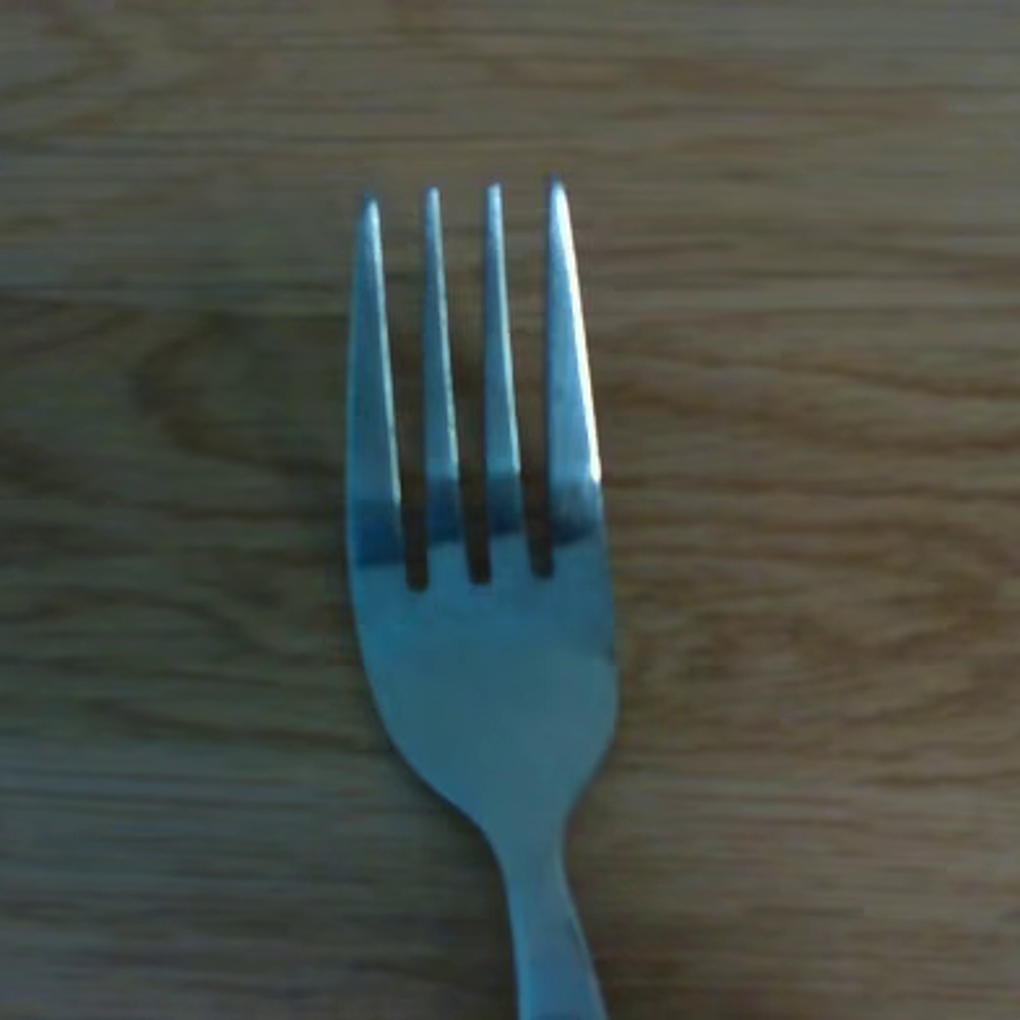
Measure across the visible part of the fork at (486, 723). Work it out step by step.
True size: about 2.4 cm
Edge pixels: (390, 733), (615, 710)
Apparent size = sqrt((615 - 390)^2 + (733 - 710)^2) = 226 px
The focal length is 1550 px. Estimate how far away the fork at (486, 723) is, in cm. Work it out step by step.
Depth = focal length * true size / apparent size = 1550 * 2.4 / 226 = 16.5 cm
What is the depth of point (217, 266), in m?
0.181
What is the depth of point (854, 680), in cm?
16.8
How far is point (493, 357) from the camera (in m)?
0.176
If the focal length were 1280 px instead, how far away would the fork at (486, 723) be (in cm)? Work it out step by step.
Depth = focal length * true size / apparent size = 1280 * 2.4 / 226 = 13.6 cm
